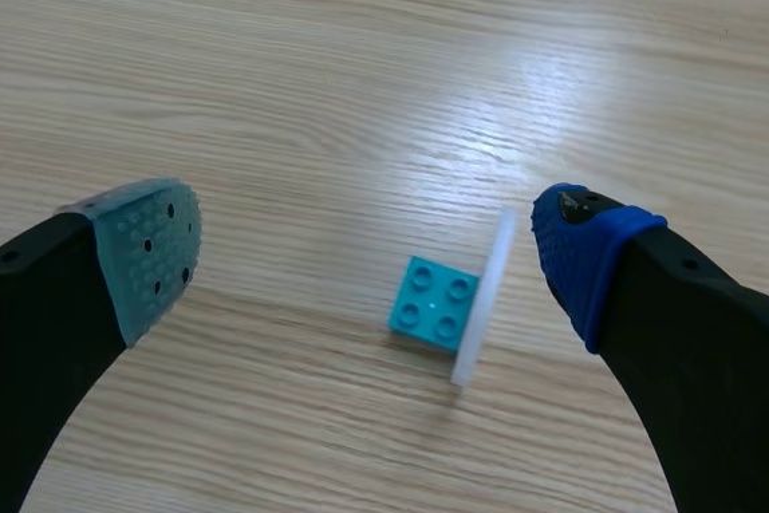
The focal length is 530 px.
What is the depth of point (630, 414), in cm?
22.7
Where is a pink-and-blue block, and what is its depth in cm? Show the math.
Pixel: (432, 306)
Edges: (421, 339), (445, 267)
Size in pixels = sqrt((445 - 421)^2 + (339 - 267)^2) = 76 px
Real size: about 3.2 cm
Distance = focal length * real size / size in pixels = 530 * 3.2 / 76 = 22.3 cm
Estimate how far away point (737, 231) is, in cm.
25.7
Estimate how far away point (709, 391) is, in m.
0.074
